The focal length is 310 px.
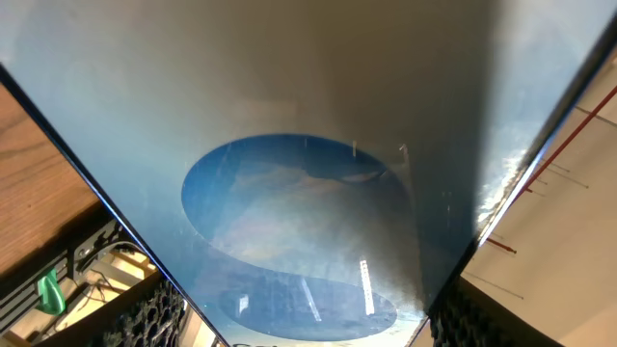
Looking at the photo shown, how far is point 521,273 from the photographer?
284.3cm

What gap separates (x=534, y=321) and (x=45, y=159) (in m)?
3.47

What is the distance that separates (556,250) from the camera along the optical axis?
2.76m

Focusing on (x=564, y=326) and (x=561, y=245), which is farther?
(x=561, y=245)

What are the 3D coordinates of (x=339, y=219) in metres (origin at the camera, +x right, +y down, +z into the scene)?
(0.006, 0.009, 0.065)

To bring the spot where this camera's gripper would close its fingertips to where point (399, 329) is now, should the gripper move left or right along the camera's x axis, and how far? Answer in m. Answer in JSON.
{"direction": "right", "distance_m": 0.027}

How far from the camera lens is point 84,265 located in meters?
0.43

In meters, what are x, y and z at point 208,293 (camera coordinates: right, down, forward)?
(-0.029, 0.034, 0.089)

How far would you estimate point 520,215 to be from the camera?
3.02 meters

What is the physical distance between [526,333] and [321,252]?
1.67 inches

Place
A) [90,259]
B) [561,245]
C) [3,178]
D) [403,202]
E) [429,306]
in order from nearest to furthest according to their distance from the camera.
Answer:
1. [403,202]
2. [429,306]
3. [3,178]
4. [90,259]
5. [561,245]

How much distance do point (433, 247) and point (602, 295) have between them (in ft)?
11.46

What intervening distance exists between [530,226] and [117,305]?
3601 mm

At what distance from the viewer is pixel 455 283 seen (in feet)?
0.26

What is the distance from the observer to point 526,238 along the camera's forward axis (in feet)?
9.57

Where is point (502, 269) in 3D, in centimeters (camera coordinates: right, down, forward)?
(181.7, 90.5, 293.9)

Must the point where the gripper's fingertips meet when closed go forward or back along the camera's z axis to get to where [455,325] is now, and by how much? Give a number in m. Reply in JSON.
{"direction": "back", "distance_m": 0.017}

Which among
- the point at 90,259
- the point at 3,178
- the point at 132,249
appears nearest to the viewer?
the point at 3,178

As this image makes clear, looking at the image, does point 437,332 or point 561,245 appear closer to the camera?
point 437,332

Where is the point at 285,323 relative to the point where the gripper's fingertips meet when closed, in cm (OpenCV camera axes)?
(-0.7, 1.2, 0.1)

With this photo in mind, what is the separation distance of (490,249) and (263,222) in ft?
11.69

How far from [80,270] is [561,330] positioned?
3.40 metres

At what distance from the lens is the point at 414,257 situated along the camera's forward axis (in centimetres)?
7.1

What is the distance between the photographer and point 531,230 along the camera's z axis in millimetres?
2921

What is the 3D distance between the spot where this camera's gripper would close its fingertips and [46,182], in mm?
360

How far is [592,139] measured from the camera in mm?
2653

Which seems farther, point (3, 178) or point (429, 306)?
point (3, 178)
